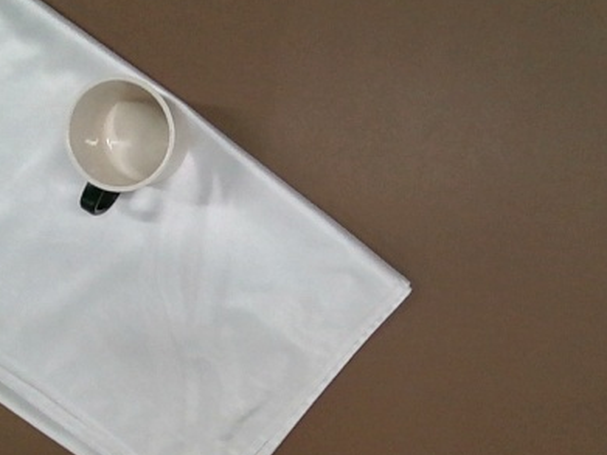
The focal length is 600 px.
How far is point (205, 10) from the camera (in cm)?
56.4
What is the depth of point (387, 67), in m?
0.565
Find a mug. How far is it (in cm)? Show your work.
Position in the image: (120, 135)
Edge pixels: (103, 81), (135, 190)
Span in pixels = √((135 - 103)² + (190 - 81)²) = 114 px
Actual span ≈ 10.3 cm
Depth = focal length · actual span / span in pixels = 600 · 10.3 / 114 = 54.2 cm
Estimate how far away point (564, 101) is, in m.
0.563
